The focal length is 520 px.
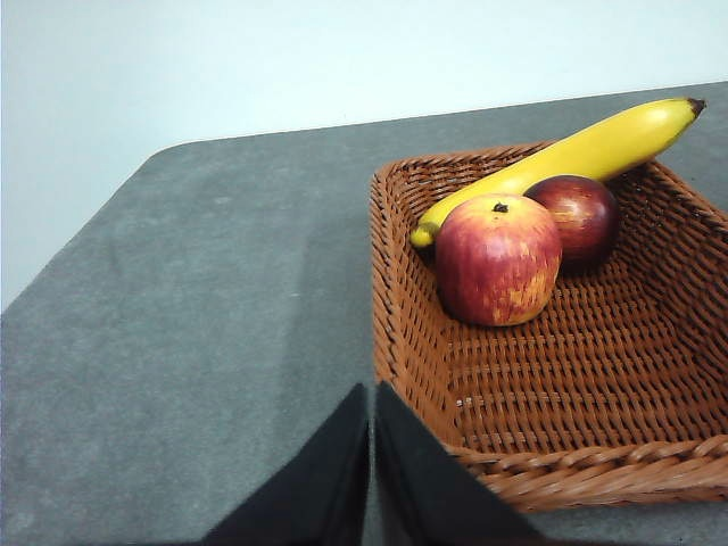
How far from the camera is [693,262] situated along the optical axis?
11.46 inches

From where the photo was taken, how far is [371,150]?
620mm

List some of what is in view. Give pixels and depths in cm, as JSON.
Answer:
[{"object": "wicker basket", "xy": [545, 387], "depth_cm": 26.4}]

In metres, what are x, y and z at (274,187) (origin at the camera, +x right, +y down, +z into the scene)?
(-0.104, -0.092, 0.548)

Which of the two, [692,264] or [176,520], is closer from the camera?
[176,520]

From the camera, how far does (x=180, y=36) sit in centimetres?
63.5

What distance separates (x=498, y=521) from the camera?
0.070 meters

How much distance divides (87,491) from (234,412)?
0.076m

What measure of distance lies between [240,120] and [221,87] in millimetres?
46

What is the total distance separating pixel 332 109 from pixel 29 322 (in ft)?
1.462

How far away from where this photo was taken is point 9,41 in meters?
0.622

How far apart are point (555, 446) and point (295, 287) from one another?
0.211 m

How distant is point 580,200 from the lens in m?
0.309

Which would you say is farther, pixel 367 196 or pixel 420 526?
pixel 367 196

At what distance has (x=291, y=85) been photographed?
0.667 meters

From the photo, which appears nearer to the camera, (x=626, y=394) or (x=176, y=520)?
(x=176, y=520)

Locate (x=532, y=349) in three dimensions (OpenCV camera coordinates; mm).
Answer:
(89, 42, 287)

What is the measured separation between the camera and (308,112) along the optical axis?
0.684 meters
